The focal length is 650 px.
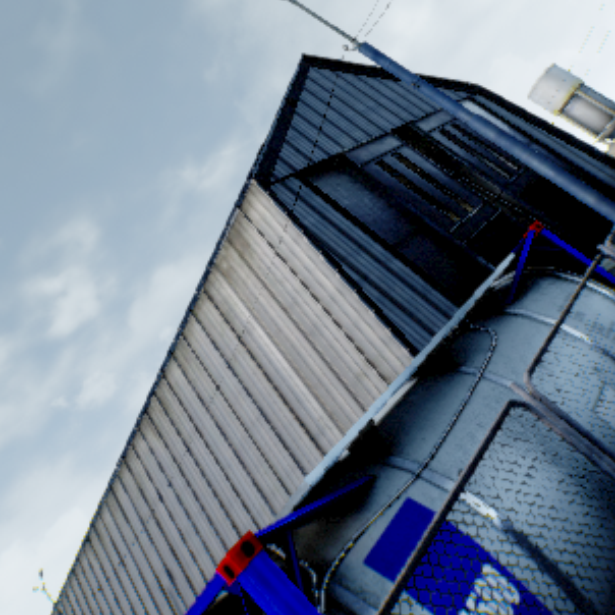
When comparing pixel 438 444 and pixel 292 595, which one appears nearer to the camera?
pixel 292 595

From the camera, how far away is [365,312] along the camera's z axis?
20566 millimetres

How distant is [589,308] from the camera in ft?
27.7

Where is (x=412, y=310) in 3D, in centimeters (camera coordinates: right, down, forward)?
(330, -4, 2178)

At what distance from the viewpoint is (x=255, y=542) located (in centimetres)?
446

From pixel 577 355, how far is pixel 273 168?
58.7 feet

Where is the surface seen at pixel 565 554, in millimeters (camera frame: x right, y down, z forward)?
(1925, 1817, 5595)

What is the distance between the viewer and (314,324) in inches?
877

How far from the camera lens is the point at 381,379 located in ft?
67.7

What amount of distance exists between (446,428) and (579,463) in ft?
3.96

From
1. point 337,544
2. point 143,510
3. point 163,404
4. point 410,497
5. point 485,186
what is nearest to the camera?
point 337,544

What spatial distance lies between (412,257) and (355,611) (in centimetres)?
2090

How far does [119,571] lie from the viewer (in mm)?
37983

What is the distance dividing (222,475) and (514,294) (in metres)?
21.9

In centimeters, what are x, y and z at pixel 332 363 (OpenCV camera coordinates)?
(75, 169, 2213)

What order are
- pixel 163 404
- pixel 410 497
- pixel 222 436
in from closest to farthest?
1. pixel 410 497
2. pixel 222 436
3. pixel 163 404

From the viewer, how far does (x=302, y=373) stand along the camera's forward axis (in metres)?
23.3

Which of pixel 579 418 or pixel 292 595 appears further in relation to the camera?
pixel 579 418

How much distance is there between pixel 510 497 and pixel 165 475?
28.0 m

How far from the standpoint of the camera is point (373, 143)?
94.2 feet

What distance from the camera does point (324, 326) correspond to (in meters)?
22.0

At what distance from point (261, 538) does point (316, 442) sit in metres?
19.3

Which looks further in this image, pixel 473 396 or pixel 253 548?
pixel 473 396
